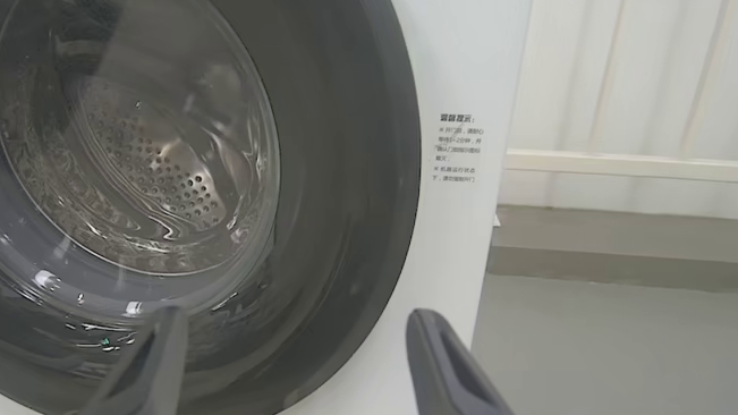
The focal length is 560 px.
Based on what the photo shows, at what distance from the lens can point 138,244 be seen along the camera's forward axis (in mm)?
474

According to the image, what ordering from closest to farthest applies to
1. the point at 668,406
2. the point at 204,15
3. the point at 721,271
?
the point at 204,15 < the point at 668,406 < the point at 721,271

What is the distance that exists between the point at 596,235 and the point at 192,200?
1124mm

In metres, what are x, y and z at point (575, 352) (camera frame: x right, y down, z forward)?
(0.360, 0.258, 1.026)

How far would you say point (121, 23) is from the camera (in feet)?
1.289

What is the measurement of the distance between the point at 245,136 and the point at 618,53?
3.700ft

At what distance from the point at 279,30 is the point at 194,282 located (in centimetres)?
23.4

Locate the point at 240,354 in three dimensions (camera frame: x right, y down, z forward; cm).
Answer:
(-10.1, 11.5, 42.1)

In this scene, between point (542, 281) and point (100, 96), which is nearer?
point (100, 96)

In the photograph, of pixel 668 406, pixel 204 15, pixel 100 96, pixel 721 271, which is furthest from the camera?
pixel 721 271

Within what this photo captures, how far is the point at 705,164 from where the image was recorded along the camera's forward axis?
134.5 cm

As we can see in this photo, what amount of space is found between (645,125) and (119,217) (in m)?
1.245

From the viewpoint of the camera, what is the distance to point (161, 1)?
375 mm

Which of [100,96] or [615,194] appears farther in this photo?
[615,194]

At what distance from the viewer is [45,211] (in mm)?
468

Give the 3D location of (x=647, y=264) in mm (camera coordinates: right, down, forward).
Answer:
(584, 126, 1274)

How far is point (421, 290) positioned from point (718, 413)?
0.722m

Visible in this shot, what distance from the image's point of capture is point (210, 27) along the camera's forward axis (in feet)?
1.238

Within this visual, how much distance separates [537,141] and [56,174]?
115.9cm

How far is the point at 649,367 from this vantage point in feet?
3.269

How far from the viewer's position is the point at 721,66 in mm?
1281

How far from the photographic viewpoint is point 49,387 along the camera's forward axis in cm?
43.6

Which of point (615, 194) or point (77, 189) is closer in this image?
point (77, 189)
